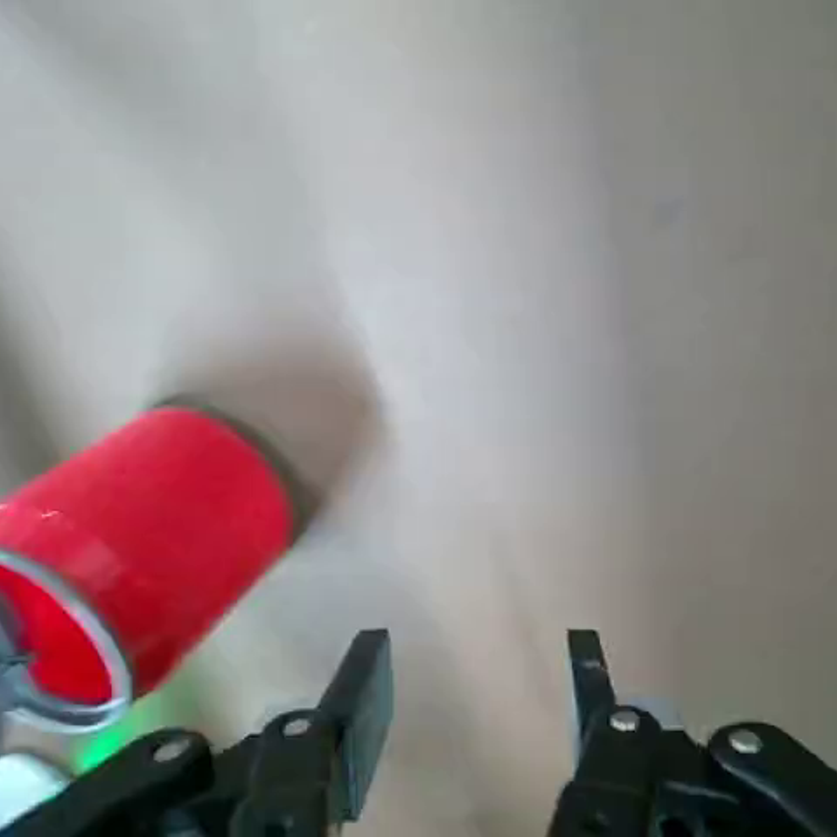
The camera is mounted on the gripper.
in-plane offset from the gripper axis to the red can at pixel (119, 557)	left by 26.2 cm, down by 7.1 cm
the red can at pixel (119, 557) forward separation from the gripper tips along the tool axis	29.0 cm
